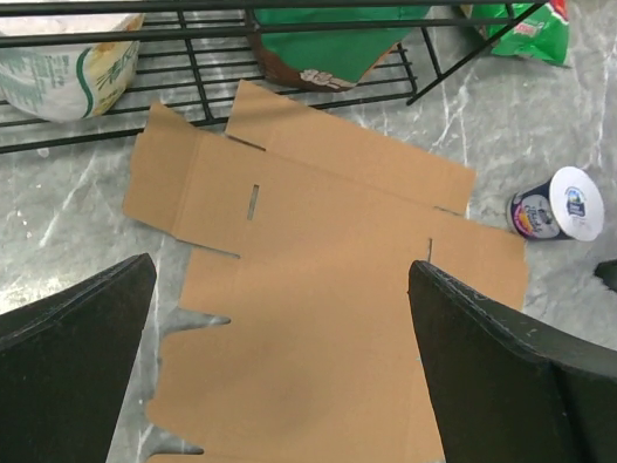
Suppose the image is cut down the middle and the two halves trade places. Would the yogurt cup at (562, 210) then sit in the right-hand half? No
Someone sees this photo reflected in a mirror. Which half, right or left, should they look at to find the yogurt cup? Left
